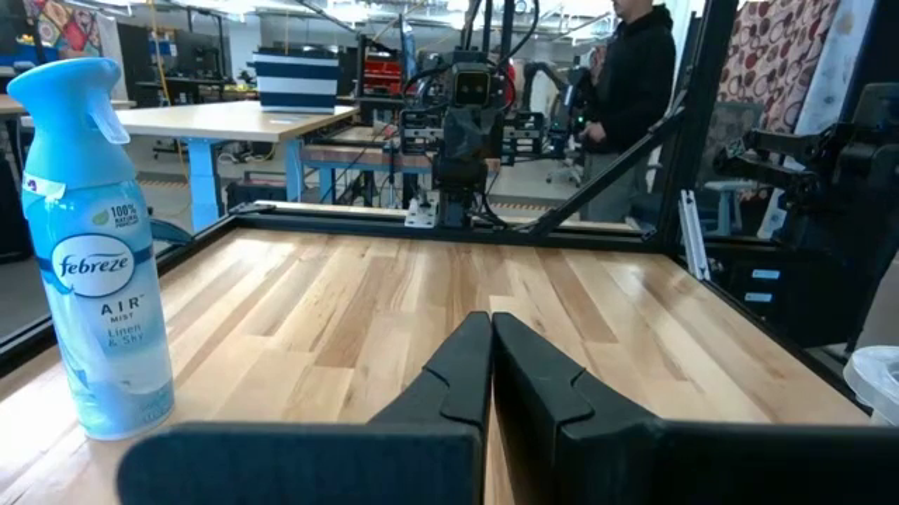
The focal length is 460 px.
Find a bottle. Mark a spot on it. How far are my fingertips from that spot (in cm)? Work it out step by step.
Where the fingertips would meet: pixel (495, 336), depth ≈ 11.0 cm
Bottle: pixel (82, 198), depth ≈ 25.7 cm
Forward = object depth − fingertip depth = 25.7 − 11.0 = 14.7 cm
Right of the fingertips ≈ -22.2 cm
Down from the fingertips ≈ -5.2 cm
Distance = √(forward² + right² + down²) = √(14.7² + (-22.2)² + (-5.2)²) = 27.1 cm
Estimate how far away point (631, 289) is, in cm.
61.7
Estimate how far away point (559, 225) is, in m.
0.828
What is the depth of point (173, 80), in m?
4.366
